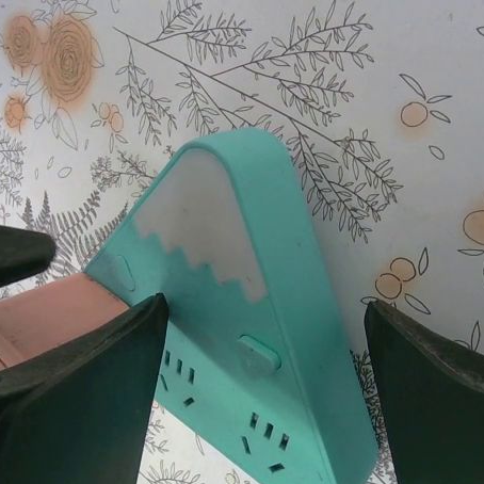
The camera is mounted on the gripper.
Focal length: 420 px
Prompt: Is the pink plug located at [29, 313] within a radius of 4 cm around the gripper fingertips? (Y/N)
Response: N.

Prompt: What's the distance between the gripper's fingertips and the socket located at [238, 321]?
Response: About 0.7 in.

